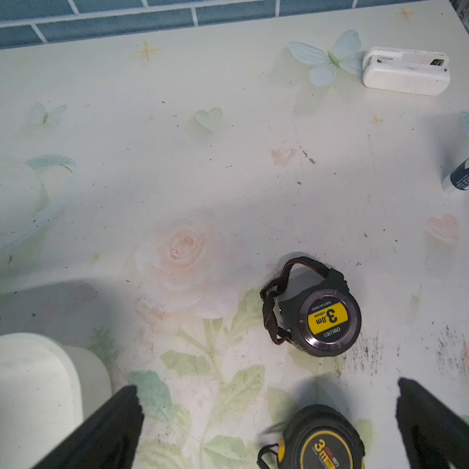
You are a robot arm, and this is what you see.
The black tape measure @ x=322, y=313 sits 0.140 metres from the gripper's fingertips.
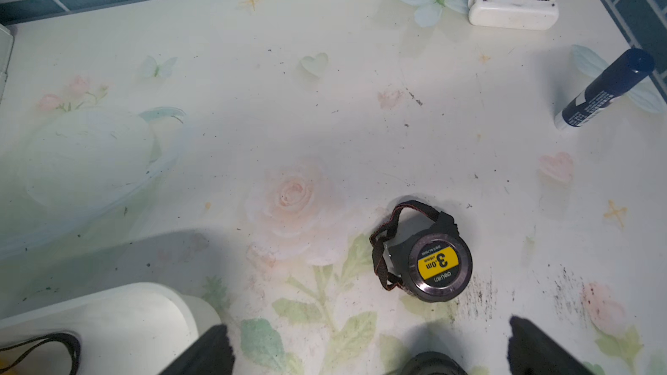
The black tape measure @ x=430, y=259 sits 0.158 metres from the gripper's fingertips.
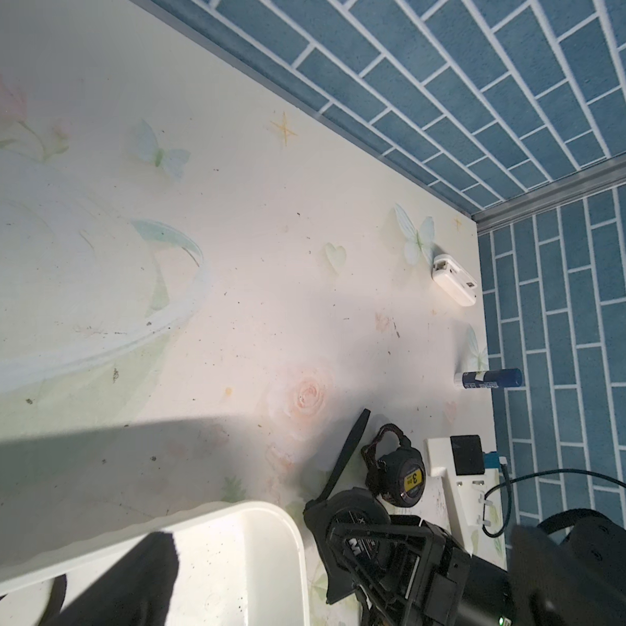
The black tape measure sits 0.314 metres from the gripper's fingertips.
